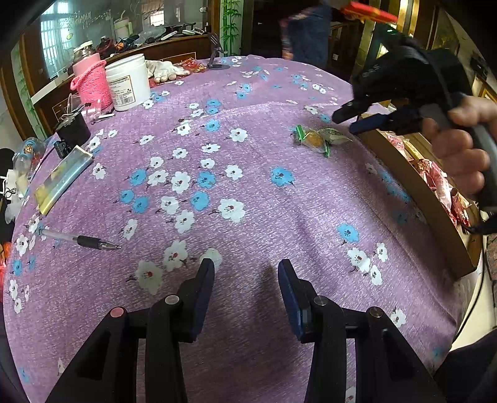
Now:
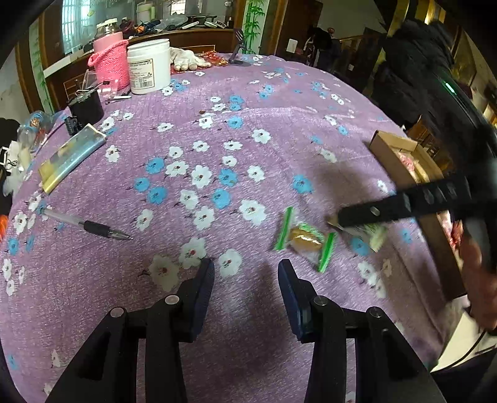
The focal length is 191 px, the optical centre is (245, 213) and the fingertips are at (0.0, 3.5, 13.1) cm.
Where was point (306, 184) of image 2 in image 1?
[286, 176]
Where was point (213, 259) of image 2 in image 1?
[194, 259]
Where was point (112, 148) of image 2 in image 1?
[98, 165]
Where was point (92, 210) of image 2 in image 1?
[84, 226]
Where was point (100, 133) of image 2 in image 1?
[87, 153]
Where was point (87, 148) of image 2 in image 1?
[76, 168]
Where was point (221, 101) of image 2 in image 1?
[200, 107]
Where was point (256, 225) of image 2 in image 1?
[235, 222]
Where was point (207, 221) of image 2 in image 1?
[187, 224]
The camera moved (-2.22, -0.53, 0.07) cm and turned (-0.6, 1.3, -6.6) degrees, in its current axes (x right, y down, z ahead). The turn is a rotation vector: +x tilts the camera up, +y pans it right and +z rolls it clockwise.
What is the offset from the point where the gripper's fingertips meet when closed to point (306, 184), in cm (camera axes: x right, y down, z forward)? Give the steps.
Same point in image 1: (286, 176)
Lens distortion: too large to triangulate
Estimated depth ≈ 19.5 cm
Right of the camera ≈ 6.5 cm
Down from the camera ≈ -3.1 cm
Offset = (right, down, depth) − fingertips = (6.5, -3.1, 19.5) − (0.0, 3.5, 13.1) = (6.5, -6.6, 6.4) cm
Between the fingers? no
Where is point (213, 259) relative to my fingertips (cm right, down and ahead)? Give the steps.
Same point in image 1: (194, 259)
Lens distortion: small
Corrected for the turn = (194, 259) rotated by (0.6, -1.3, 6.6) degrees = (185, 251)
Parallax in x = 185 − 213 = -28 px
Pixels from centre = 185 − 245 = -60 px
Depth = (focal length × move right − pixels from centre × move ahead) ÷ parallax = (191 × (-2.22) − (-60) × 0.07) ÷ (-28) = (-424.02 − (-4.2)) ÷ (-28) = -419.82 ÷ (-28) = 15.0 cm
Right of the camera = (x − centre x) × depth ÷ focal length = (213 − 245) × 15.0 ÷ 191 = -2.5 cm
Down from the camera = (y − centre y) × depth ÷ focal length = (259 − 213) × 15.0 ÷ 191 = 3.6 cm
Offset = (right, down, depth) − fingertips = (-2.5, 3.6, 15.0) − (0.0, 3.5, 13.1) = (-2.5, 0.1, 1.9) cm
Between the fingers? no
